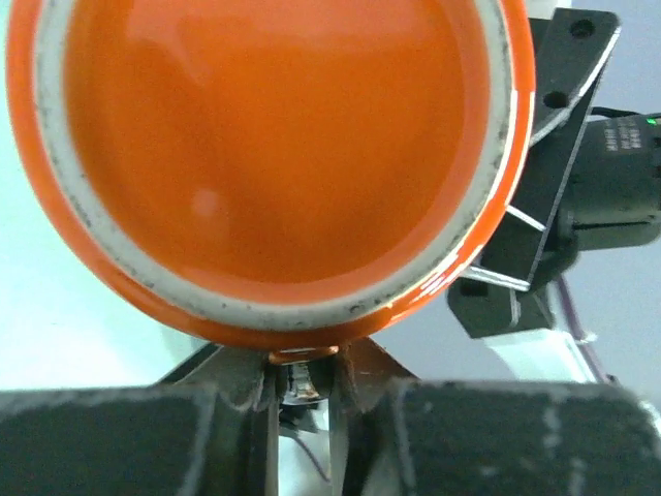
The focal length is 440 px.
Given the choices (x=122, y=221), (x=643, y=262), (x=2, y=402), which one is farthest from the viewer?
(x=643, y=262)

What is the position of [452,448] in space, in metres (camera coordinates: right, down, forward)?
(0.009, 0.014, 0.032)

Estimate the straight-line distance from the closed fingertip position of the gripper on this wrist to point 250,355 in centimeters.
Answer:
6.1

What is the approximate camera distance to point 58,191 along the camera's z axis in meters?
0.079

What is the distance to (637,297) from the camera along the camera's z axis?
66.2 centimetres

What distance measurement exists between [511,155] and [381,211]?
28 millimetres

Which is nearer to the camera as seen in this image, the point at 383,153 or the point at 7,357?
the point at 383,153

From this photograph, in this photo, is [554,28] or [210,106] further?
[554,28]

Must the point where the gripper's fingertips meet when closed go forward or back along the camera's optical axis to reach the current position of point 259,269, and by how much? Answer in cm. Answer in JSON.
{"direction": "back", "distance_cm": 5.5}

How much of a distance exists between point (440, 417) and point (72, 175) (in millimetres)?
77

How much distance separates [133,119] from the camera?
89 mm

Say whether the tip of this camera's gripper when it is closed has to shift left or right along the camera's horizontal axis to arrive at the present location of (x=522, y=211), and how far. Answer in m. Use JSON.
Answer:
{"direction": "right", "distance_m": 0.075}

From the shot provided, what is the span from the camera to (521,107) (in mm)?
88

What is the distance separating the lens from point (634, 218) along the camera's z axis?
0.230m

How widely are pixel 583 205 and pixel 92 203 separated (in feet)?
0.760

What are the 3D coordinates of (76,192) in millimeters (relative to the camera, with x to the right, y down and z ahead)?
(-47, -10, 80)

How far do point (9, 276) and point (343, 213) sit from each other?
371 mm

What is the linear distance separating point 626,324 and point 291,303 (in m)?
0.760

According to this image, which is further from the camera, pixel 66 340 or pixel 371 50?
pixel 66 340

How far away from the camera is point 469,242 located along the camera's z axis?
0.295 feet

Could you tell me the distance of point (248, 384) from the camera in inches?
2.84

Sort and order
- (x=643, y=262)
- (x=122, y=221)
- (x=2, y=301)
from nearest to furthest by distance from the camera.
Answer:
1. (x=122, y=221)
2. (x=2, y=301)
3. (x=643, y=262)

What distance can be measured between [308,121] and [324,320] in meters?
0.042

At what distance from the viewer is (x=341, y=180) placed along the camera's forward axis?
9.6 cm

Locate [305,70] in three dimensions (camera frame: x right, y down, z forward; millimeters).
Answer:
(-5, -37, 93)

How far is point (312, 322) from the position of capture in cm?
8.8

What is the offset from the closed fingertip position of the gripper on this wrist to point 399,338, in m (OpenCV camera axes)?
(0.135, 0.152, 0.691)
